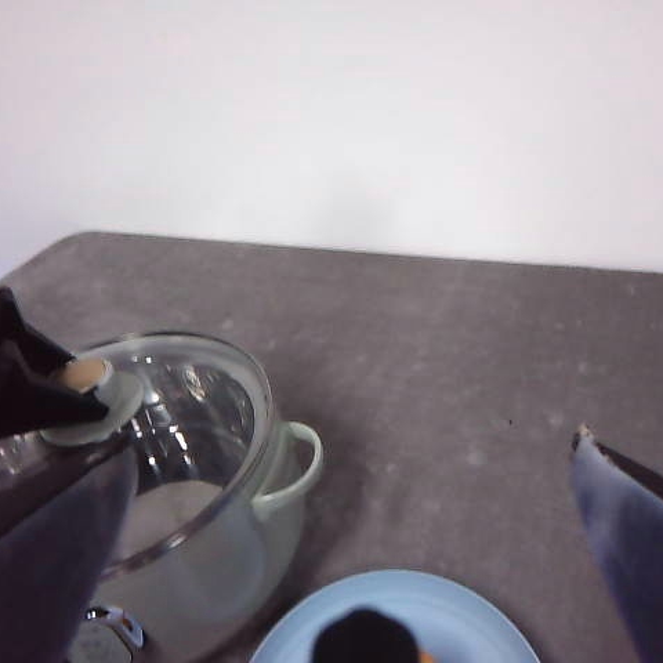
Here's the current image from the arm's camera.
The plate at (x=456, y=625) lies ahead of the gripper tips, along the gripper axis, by 21.6 cm.
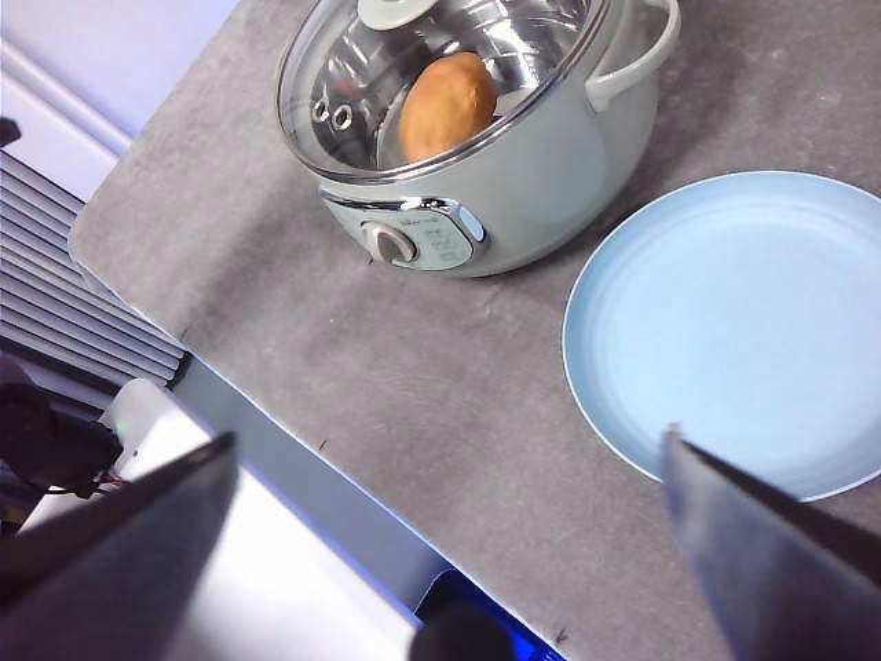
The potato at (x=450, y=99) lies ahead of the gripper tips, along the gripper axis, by 33.0 cm.
